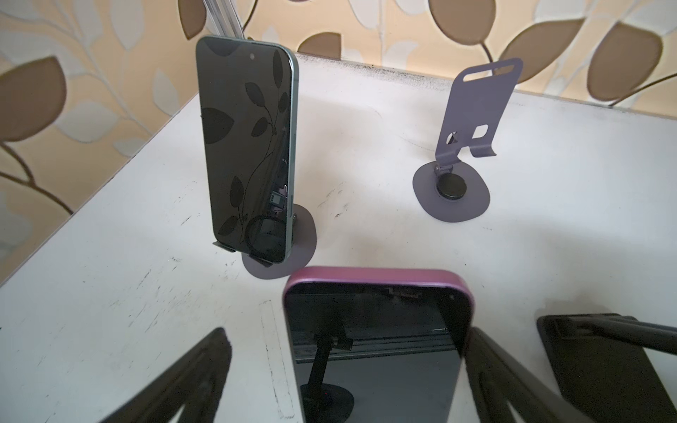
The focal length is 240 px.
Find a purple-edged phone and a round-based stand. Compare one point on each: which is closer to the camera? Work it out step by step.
Purple-edged phone: pixel (379, 325), depth ≈ 9.1 cm
Round-based stand: pixel (450, 210), depth ≈ 26.6 cm
Compare the depths: 9.1 < 26.6
Closer to the camera: purple-edged phone
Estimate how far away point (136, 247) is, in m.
0.271
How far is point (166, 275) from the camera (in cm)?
25.3
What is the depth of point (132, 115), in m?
0.391
